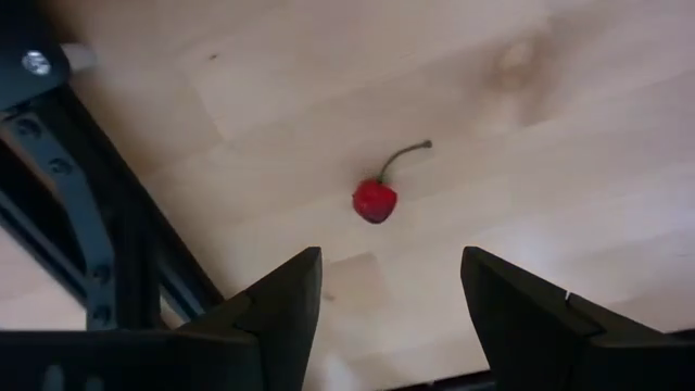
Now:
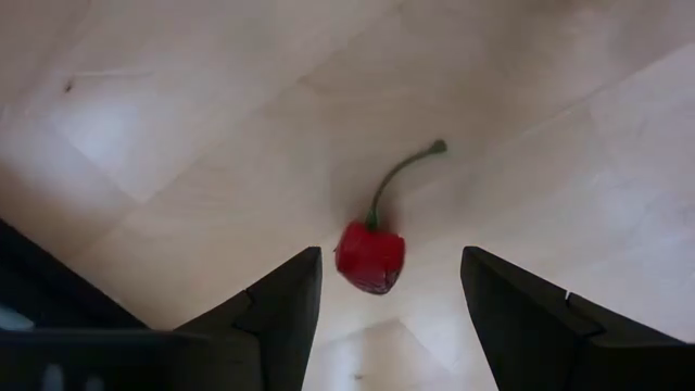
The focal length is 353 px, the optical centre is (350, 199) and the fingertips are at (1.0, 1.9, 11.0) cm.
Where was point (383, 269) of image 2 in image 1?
[384, 207]
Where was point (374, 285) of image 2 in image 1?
[375, 216]
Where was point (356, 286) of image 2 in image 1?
[363, 217]
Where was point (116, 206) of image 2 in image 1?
[206, 141]
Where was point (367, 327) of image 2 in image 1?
[350, 257]
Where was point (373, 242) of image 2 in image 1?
[378, 193]
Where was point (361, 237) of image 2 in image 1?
[371, 188]
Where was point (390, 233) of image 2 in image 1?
[389, 188]
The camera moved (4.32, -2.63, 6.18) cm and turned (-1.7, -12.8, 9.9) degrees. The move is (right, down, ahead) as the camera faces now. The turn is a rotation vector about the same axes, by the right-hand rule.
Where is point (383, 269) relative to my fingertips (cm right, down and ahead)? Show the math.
Match in image 1: (384, 207)
Lens distortion: small
Corrected for the turn = (384, 207) rotated by (1.7, 12.8, -9.9) degrees = (466, 183)
Parallax in y = 183 - 269 = -86 px
Pixels from centre = 183 - 199 = -16 px
Depth = (focal length * move down - pixels from centre * move ahead) / parallax = (353 * (-2.63) - (-16) * 6.18) / (-86) = (-928.39 - (-98.88)) / (-86) = -829.51 / (-86) = 9.6 cm
Right of the camera = (x - centre x) * depth / focal length = (383 - 350) * 9.6 / 353 = 0.9 cm
Down from the camera = (y - centre y) * depth / focal length = (269 - 199) * 9.6 / 353 = 1.9 cm
From the fingertips = (right, down, depth) - fingertips = (0.9, 1.9, 9.6) - (1.0, 1.9, 11.0) = (-0.1, 0.0, -1.4) cm
Would the fingertips close on that exact spot? yes
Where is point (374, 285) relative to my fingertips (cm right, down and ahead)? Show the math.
Match in image 1: (375, 216)
Lens distortion: small
Corrected for the turn = (375, 216) rotated by (1.7, 12.8, -9.9) degrees = (458, 194)
Parallax in y = 194 - 285 = -91 px
Pixels from centre = 194 - 199 = -5 px
Depth = (focal length * move down - pixels from centre * move ahead) / parallax = (353 * (-2.63) - (-5) * 6.18) / (-91) = (-928.39 - (-30.9)) / (-91) = -897.49 / (-91) = 9.9 cm
Right of the camera = (x - centre x) * depth / focal length = (374 - 350) * 9.9 / 353 = 0.7 cm
Down from the camera = (y - centre y) * depth / focal length = (285 - 199) * 9.9 / 353 = 2.4 cm
From the fingertips = (right, down, depth) - fingertips = (0.7, 2.4, 9.9) - (1.0, 1.9, 11.0) = (-0.3, 0.5, -1.1) cm
Would the fingertips close on that exact spot? yes
